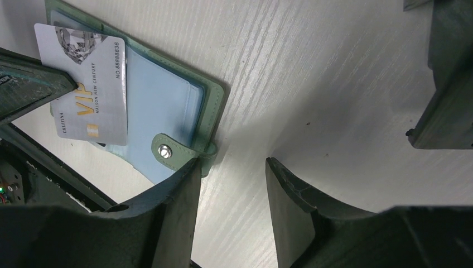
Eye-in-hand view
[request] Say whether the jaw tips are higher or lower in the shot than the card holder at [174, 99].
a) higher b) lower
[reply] b)
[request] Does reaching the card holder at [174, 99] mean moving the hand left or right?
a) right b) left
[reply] b)
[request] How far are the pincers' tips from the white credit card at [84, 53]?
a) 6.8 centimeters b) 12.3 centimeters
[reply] b)
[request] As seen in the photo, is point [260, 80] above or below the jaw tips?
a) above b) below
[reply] a)
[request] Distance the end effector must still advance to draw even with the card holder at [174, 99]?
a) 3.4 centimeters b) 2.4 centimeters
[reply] a)
